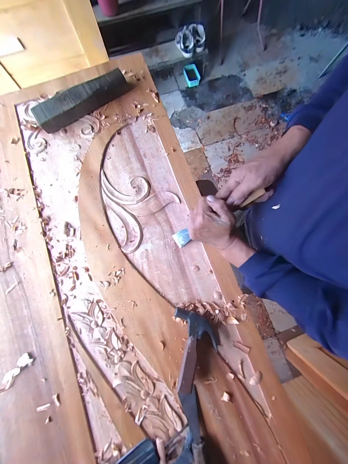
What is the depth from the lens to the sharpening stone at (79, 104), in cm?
47.8
